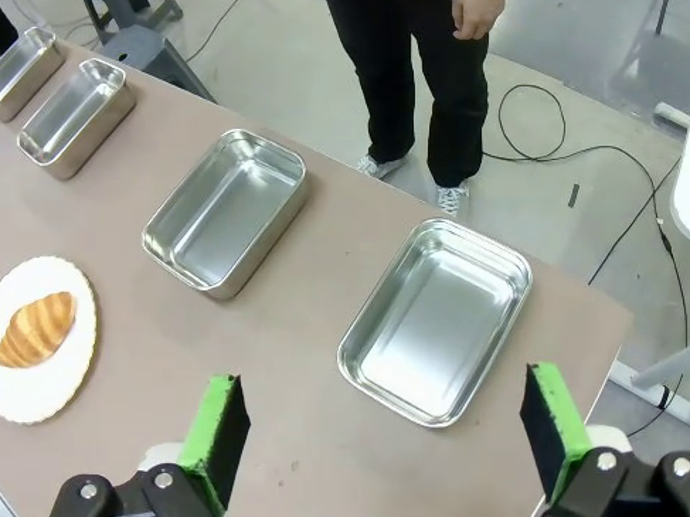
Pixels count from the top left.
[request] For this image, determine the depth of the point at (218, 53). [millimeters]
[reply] Close to 2007 millimeters.
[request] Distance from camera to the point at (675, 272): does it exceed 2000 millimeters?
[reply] No.
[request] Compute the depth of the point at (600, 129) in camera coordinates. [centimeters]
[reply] Depth: 153.4 centimeters.
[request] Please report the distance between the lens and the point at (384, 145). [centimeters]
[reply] Around 148.6 centimeters.
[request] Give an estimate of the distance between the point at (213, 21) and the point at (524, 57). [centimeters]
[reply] Just about 137.1 centimeters.
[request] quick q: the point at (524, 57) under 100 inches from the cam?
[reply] Yes.
